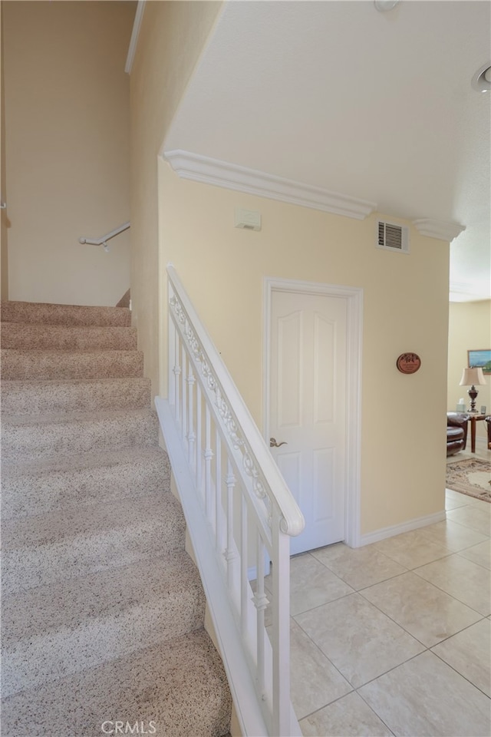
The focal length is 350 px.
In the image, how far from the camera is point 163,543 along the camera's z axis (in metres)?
1.60

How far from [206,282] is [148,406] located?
91cm

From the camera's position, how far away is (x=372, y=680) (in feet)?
5.52

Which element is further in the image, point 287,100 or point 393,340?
point 393,340

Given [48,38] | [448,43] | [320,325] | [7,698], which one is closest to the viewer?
[7,698]

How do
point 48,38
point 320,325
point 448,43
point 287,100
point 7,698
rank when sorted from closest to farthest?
point 7,698
point 448,43
point 287,100
point 320,325
point 48,38

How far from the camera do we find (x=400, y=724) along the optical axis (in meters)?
1.49

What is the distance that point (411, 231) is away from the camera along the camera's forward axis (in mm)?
3080

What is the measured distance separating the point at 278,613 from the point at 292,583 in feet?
5.11

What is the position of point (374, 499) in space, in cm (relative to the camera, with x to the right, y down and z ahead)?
(109, 111, 294)

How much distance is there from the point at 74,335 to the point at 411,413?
2.93 metres

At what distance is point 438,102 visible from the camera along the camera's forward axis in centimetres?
162

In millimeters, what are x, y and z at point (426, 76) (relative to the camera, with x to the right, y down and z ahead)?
(762, -1231, 1466)

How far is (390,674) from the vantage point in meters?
1.71

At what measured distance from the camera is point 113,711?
108cm

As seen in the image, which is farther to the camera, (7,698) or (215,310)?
(215,310)

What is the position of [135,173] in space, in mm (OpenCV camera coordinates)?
(-911, -1616, 2877)

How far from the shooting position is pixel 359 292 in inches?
110

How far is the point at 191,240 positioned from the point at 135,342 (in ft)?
3.29

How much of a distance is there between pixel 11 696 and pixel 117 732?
39cm

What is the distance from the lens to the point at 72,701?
1.11m

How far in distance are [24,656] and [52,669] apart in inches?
4.2

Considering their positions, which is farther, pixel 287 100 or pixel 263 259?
pixel 263 259
